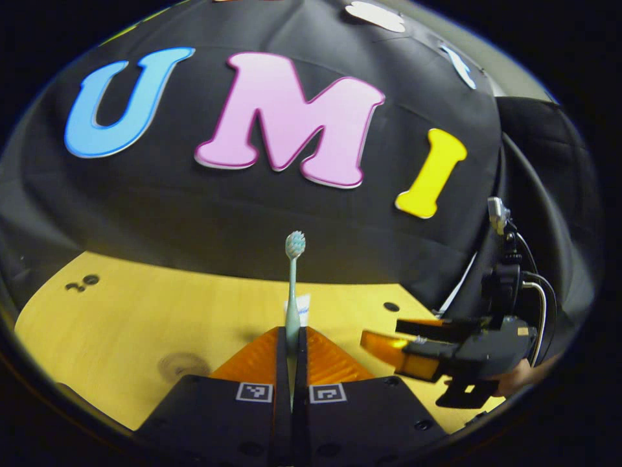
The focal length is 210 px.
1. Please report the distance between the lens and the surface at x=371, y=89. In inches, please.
~14.4 inches
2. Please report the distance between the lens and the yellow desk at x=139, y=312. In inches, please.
~11.0 inches
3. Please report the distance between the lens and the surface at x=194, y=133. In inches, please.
~12.3 inches
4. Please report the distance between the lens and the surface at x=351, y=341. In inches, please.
~14.3 inches
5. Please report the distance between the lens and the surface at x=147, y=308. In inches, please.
~11.9 inches
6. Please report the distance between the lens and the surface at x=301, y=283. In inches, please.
~22.4 inches
